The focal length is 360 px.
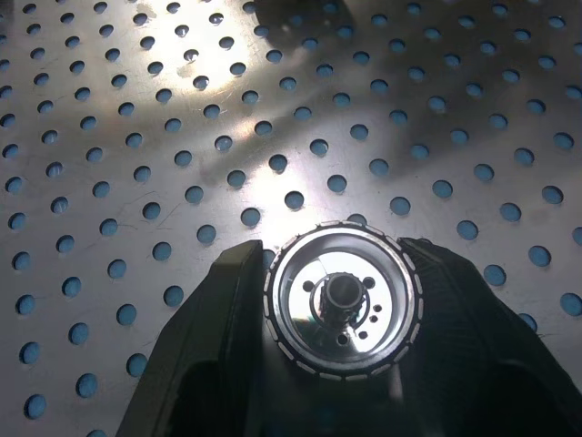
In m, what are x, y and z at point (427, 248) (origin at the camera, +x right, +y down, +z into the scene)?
(0.037, 0.007, 0.097)

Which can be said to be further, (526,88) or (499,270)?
(526,88)

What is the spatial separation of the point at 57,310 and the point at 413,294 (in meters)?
0.101

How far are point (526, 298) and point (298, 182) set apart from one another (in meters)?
0.074

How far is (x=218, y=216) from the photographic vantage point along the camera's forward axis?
113mm

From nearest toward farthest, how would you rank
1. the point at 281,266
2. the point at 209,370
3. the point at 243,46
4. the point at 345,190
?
the point at 209,370
the point at 281,266
the point at 345,190
the point at 243,46

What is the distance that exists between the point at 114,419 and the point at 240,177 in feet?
0.253

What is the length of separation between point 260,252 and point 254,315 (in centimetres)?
2.0

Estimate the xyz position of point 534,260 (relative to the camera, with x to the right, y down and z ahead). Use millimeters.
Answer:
(71, 11, 103)

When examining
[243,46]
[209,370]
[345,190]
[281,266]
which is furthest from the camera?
[243,46]

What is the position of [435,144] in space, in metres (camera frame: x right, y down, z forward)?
(0.049, -0.026, 0.119)

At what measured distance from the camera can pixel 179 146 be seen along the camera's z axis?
124 millimetres

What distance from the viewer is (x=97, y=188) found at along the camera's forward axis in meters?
0.122

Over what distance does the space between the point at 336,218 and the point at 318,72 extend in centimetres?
5.9

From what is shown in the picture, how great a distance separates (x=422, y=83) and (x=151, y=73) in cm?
10.2

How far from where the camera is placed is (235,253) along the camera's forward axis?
4.00 inches

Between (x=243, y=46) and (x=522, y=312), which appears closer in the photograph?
(x=522, y=312)

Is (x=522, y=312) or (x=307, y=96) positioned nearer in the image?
(x=522, y=312)

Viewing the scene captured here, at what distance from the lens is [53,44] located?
147mm

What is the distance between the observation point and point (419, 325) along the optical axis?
8.3 cm

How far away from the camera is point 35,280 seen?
0.109 metres

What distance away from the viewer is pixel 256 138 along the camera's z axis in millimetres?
124

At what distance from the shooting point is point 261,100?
0.129 metres
